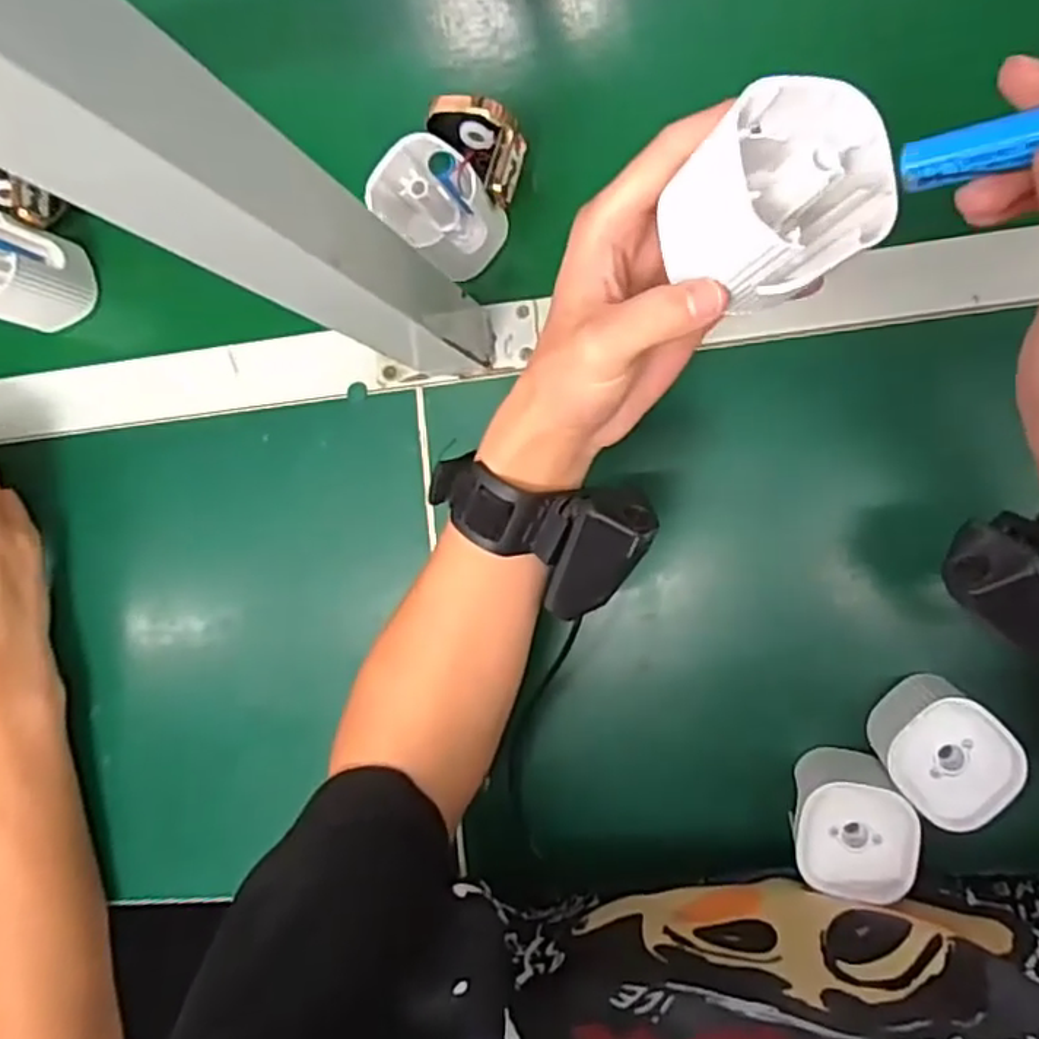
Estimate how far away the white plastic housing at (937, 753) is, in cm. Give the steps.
Edge pixels: (892, 688), (1001, 814)
True size: about 8.3 cm
Size in the image = sqrt((1001 - 892)^2 + (814 - 688)^2) = 167 px
Focal length: about 810 px
Distance = focal length * true size / size in the image = 810 * 8.3 / 167 = 40.3 cm
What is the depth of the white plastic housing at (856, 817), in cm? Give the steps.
Edge pixels: (858, 751), (858, 904)
True size: about 7.7 cm
Size in the image = 904 - 751 = 153 px
Distance = focal length * true size / size in the image = 810 * 7.7 / 153 = 40.8 cm
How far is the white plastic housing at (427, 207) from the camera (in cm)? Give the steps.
Edge pixels: (382, 158), (497, 255)
True size: about 8.4 cm
Size in the image = sqrt((497 - 382)^2 + (255 - 158)^2) = 150 px
Distance = focal length * true size / size in the image = 810 * 8.4 / 150 = 45.4 cm
